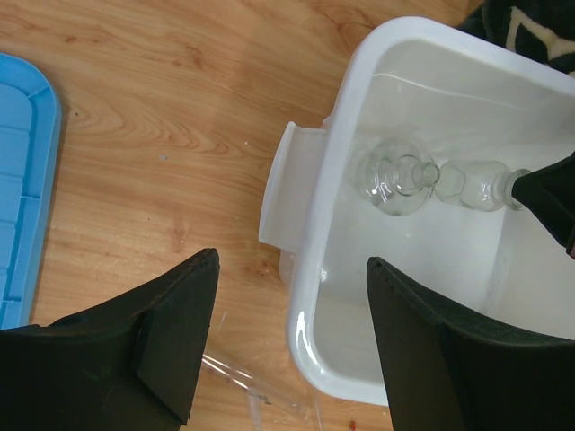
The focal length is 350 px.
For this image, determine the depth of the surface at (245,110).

0.362 meters

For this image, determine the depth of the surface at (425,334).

0.083 meters

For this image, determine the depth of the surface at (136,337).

0.074 meters

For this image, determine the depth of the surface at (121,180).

0.338 meters

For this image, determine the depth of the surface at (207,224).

0.357 meters

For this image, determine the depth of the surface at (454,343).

0.069 meters

